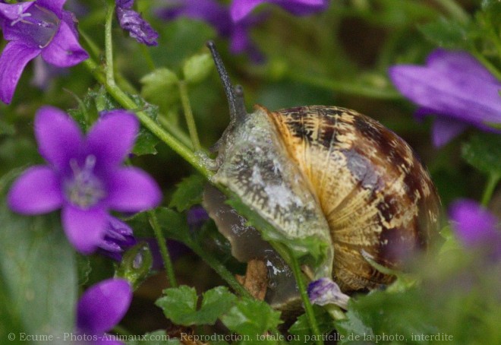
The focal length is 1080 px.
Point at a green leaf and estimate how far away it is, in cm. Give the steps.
Position in the image: (188, 302)
Endpoints: (156, 305), (233, 303)
Apparent span = √((233 - 156)² + (305 - 303)²) = 77 px
Physical span ≈ 1.2 cm
Distance = focal length · physical span / apparent span = 1080 · 1.2 / 77 = 16.8 cm
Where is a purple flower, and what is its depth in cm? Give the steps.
Position in the image: (83, 175)
Endpoints: (11, 188), (146, 173)
Apparent span = √((146 - 11)² + (188 - 173)²) = 136 px
Physical span ≈ 1.9 cm
Distance = focal length · physical span / apparent span = 1080 · 1.9 / 136 = 15.1 cm
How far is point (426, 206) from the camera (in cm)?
18.1
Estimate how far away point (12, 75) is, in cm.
17.6
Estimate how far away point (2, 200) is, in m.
0.17
